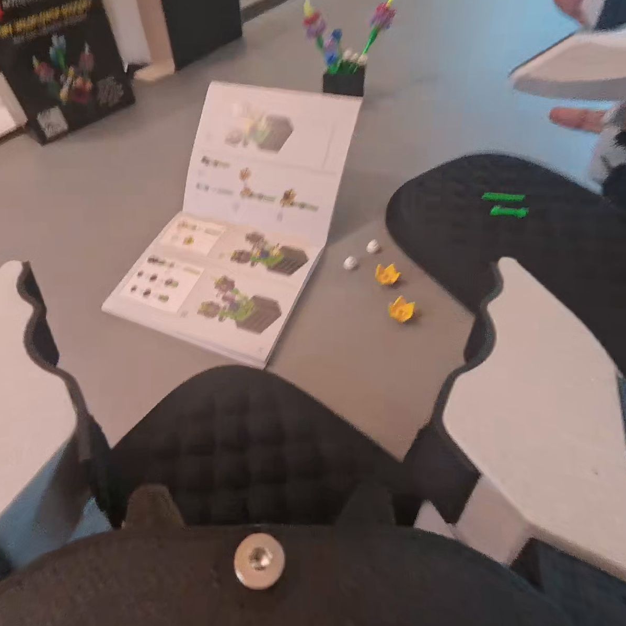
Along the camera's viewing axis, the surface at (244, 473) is 18.8 centimeters out.
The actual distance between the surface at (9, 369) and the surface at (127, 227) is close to 26.3 centimeters.
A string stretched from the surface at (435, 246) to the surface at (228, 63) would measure 37.9 centimeters.
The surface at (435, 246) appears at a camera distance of 26.8 centimeters.
